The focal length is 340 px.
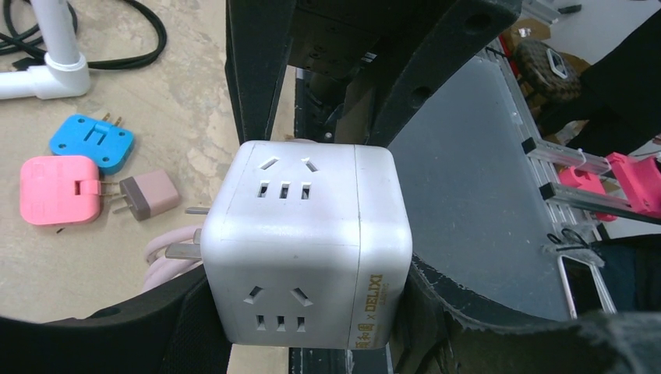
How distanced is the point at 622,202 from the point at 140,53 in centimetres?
97.0

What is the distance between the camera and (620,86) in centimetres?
133.9

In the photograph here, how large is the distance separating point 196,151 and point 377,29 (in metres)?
0.336

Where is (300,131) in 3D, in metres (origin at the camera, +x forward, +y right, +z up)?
(0.493, -0.052, 0.086)

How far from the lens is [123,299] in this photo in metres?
0.306

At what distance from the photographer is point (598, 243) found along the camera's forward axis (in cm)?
63.8

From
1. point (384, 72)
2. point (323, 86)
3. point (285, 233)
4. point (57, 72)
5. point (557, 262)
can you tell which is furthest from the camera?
point (557, 262)

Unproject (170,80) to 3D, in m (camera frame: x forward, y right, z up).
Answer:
(0.442, -0.220, 0.145)

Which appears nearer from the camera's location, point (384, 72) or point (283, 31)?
point (283, 31)

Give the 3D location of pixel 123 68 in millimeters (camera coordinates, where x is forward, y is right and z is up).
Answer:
(420, -269, 153)

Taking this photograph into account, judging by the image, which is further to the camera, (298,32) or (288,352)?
(288,352)

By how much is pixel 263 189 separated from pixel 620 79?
1.756 meters

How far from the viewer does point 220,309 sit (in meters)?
0.100

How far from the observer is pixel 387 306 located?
0.100 meters

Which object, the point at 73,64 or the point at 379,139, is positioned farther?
the point at 73,64

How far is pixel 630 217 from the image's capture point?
0.750 meters

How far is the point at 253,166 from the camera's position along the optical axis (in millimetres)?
111

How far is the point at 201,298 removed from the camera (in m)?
0.092

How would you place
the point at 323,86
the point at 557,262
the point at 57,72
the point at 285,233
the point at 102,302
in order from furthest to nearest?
the point at 557,262 → the point at 323,86 → the point at 57,72 → the point at 102,302 → the point at 285,233

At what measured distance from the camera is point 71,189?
12.32 inches

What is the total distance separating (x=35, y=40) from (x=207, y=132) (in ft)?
0.688

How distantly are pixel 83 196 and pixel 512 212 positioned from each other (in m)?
0.628
